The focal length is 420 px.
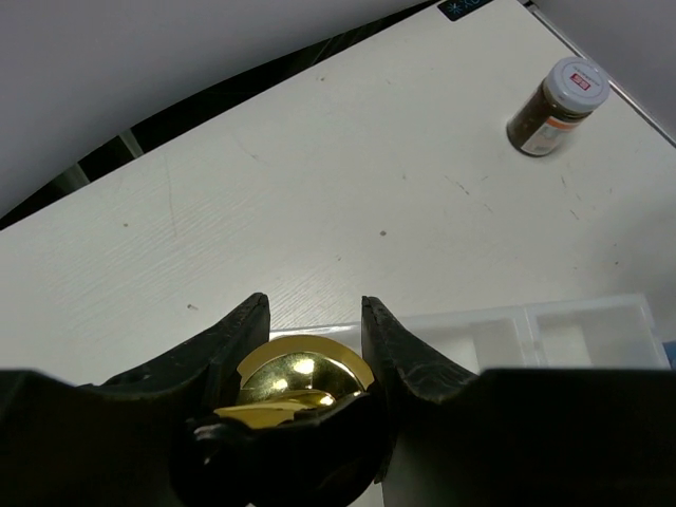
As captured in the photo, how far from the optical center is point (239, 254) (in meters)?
0.41

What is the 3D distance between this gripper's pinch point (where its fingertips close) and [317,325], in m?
0.26

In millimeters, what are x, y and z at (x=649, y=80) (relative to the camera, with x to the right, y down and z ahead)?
(441, -244, 567)

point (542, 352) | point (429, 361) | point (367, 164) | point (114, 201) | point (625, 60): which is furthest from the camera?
point (625, 60)

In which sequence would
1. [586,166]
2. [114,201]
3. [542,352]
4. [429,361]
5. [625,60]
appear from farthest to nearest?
[625,60], [586,166], [114,201], [542,352], [429,361]

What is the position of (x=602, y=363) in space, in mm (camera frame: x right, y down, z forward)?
(266, 104, 400)

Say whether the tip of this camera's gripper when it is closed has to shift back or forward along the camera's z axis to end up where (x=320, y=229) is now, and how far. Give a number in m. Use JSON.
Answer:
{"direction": "forward", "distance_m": 0.284}

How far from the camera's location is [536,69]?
0.54 meters

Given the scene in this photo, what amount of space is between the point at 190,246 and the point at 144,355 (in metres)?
0.11

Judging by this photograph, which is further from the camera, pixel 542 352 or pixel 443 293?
pixel 443 293

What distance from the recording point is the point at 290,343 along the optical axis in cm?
11.5

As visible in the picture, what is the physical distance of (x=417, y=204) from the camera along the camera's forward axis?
45.6 centimetres

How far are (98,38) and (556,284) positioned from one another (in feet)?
1.63

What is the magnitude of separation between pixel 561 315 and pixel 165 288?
0.36 meters

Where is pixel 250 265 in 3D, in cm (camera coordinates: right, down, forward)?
(-7.9, 0.8, 41.3)

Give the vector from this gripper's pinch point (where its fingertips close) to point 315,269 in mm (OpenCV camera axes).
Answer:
(-9, -4, 270)

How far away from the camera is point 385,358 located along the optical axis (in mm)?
88

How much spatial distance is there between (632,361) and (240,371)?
0.39m

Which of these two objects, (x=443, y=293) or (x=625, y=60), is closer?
(x=443, y=293)

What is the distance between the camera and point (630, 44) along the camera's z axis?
56.1 centimetres

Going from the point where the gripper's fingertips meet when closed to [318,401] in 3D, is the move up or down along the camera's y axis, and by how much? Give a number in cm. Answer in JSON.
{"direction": "down", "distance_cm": 1.9}

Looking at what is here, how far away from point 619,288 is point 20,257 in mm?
616

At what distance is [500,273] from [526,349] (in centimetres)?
12.2

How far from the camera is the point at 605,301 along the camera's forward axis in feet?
1.19

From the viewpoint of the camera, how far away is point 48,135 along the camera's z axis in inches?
15.29

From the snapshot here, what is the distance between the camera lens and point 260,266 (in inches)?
16.28
